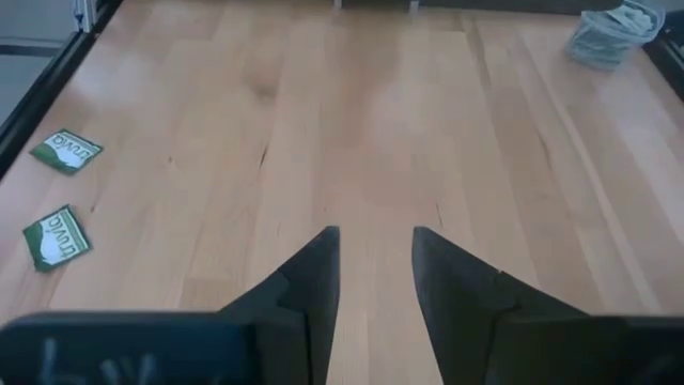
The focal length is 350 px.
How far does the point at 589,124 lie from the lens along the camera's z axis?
0.385 m

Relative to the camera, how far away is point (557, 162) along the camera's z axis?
0.353m

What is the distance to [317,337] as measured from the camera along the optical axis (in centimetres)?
7.9

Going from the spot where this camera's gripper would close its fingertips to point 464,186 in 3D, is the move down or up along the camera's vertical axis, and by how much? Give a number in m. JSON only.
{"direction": "up", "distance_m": 0.023}

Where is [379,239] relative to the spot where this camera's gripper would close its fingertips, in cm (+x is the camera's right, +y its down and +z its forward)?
(2.3, 2.2, 18.7)

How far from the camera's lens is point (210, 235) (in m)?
0.290

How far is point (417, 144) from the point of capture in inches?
14.02

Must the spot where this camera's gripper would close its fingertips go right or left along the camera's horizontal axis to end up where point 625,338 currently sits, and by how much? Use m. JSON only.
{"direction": "right", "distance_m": 0.020}

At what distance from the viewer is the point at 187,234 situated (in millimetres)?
290

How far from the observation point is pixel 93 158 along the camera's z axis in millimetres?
327

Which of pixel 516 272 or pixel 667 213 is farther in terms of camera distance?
pixel 667 213

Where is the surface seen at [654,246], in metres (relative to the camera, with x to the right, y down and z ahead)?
(0.279, 0.049, 0.305)

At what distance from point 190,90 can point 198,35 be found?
0.102 m

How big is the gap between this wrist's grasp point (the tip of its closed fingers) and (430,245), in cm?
2.1

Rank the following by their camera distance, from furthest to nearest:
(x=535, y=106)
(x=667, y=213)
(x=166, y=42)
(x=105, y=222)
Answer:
(x=166, y=42)
(x=535, y=106)
(x=667, y=213)
(x=105, y=222)

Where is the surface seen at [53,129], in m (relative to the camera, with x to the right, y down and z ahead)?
(-0.288, -0.062, 0.345)

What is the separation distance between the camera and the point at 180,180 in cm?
31.9

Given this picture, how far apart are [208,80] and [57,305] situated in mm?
259

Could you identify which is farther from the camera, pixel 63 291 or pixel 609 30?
pixel 609 30

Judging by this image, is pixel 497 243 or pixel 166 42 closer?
pixel 497 243

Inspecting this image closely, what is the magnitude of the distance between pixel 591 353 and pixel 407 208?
0.905 ft

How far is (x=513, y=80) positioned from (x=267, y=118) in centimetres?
29.8

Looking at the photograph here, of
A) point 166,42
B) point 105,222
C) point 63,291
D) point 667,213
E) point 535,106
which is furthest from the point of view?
point 166,42

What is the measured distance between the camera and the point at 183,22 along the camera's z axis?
452 mm

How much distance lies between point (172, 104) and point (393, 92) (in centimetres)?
24.3

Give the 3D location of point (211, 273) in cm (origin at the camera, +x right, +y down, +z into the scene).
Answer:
(-10.2, 6.5, 27.3)

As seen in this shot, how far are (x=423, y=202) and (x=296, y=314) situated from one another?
27.3 centimetres
